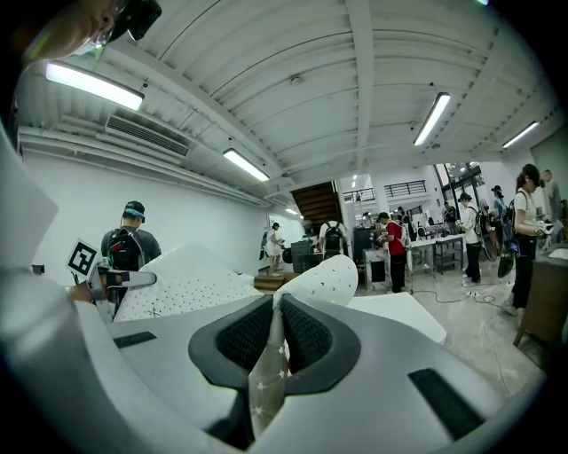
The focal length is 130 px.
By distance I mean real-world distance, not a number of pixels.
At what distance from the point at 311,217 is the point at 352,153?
2313mm

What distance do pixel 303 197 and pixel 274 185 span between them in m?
0.950

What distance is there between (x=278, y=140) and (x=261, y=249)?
3106mm

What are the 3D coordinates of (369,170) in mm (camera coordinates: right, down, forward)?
(2043, -1313, 2707)

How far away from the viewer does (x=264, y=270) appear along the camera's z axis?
426.1cm

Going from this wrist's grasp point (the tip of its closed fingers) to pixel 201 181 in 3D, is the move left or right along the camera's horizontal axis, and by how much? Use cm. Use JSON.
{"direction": "left", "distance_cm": 148.8}

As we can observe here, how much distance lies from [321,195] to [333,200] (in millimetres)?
409

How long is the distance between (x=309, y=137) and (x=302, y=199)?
217.3 cm

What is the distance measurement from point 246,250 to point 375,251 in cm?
314.6

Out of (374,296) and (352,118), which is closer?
(374,296)

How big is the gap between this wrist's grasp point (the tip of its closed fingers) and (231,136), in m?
2.268

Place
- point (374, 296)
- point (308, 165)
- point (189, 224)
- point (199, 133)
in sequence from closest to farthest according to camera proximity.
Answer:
1. point (374, 296)
2. point (199, 133)
3. point (189, 224)
4. point (308, 165)

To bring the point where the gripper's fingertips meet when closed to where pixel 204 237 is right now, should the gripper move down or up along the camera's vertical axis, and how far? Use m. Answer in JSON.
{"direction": "down", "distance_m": 0.176}

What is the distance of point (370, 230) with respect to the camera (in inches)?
109.80

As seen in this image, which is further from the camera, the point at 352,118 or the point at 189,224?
the point at 189,224

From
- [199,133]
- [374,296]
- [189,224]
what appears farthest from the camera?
[189,224]

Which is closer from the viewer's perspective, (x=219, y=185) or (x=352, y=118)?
(x=352, y=118)

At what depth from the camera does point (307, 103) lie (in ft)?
4.332

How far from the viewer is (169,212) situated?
6.506ft

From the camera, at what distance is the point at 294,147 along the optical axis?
222.9 centimetres

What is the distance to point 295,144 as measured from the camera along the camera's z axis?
214.7 centimetres

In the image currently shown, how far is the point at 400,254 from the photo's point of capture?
1760 mm

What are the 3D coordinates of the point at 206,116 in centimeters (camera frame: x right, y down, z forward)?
(-96.1, -138.1, 126.6)

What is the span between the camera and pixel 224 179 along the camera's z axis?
9.760 feet

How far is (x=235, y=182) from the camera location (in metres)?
3.189

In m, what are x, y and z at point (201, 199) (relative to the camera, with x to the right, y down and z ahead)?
(-1.754, -0.566, 2.591)

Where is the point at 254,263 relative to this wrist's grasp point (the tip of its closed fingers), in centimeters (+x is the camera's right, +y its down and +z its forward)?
(-84.5, 106.6, 375.9)
